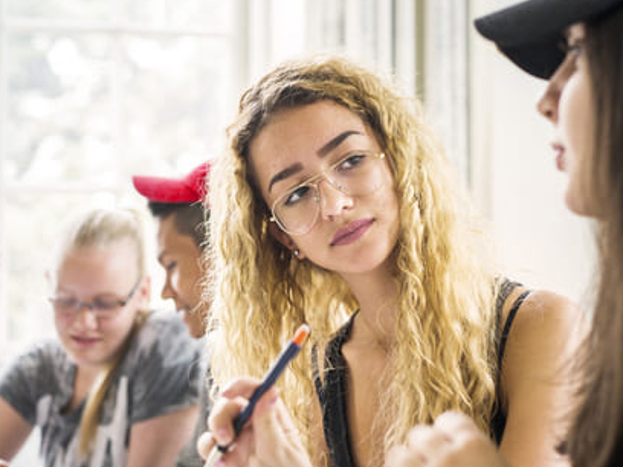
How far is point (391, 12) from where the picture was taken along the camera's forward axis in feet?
10.3

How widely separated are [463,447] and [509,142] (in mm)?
1879

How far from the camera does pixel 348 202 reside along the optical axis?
1.58 m

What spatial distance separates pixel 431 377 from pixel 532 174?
3.55ft

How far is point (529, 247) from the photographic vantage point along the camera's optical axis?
2.48m

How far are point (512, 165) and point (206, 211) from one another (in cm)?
78

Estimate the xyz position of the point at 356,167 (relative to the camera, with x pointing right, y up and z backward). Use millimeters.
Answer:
(62, 91, -1612)

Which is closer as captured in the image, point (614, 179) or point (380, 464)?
point (614, 179)

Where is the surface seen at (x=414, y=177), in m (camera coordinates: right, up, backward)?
(0.14, 0.08, -1.64)

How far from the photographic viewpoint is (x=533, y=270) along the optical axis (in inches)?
95.7

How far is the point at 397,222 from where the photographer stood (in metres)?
1.62

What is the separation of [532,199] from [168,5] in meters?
1.47

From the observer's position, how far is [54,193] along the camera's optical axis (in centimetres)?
335

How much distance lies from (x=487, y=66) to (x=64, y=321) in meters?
1.24

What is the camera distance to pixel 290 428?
42.6 inches

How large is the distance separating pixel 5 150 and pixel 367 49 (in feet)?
3.55

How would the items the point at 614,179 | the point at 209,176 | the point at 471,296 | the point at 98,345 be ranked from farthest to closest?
the point at 98,345 → the point at 209,176 → the point at 471,296 → the point at 614,179

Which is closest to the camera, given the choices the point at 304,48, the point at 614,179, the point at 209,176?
the point at 614,179

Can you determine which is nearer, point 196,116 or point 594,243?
point 594,243

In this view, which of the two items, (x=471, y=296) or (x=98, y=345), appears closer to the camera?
(x=471, y=296)

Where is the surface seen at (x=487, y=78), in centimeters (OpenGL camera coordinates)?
(45, 39, -299)

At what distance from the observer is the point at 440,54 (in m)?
3.08

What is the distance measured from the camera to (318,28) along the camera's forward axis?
10.3 feet
